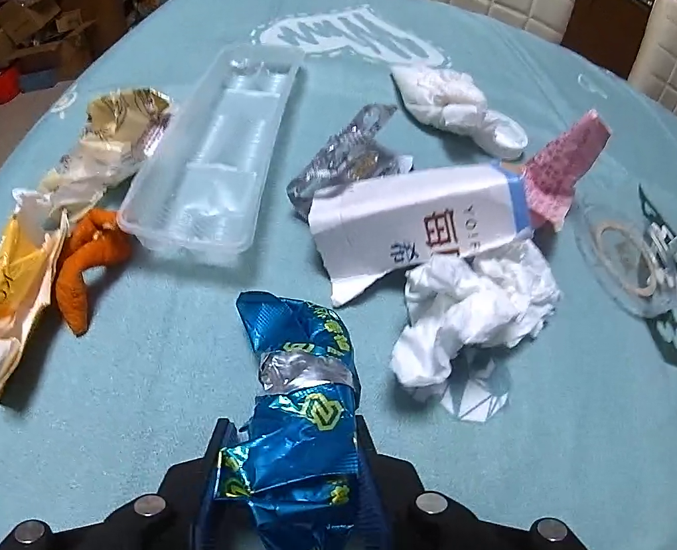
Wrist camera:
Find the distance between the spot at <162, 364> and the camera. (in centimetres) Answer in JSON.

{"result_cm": 13.5}

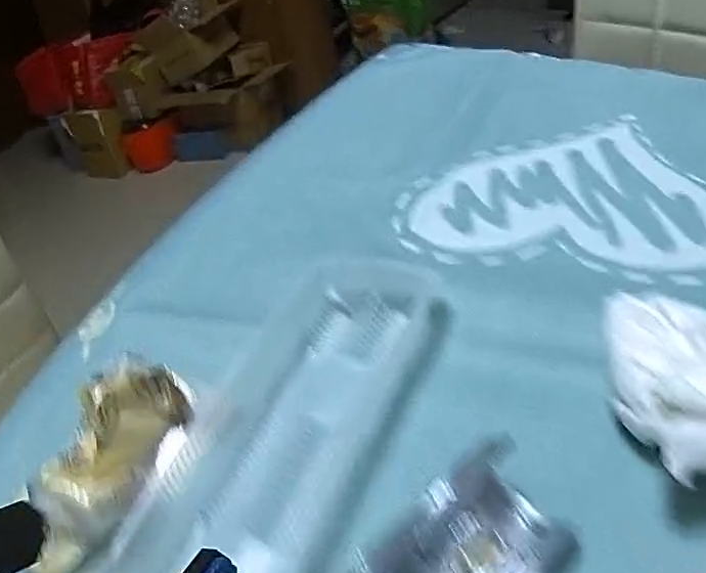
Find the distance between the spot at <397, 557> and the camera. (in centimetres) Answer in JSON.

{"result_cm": 16.8}

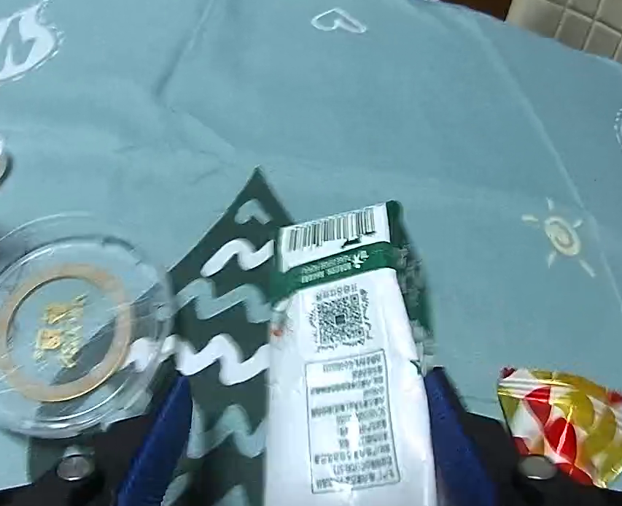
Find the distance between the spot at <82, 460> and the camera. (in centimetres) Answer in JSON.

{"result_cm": 7.0}

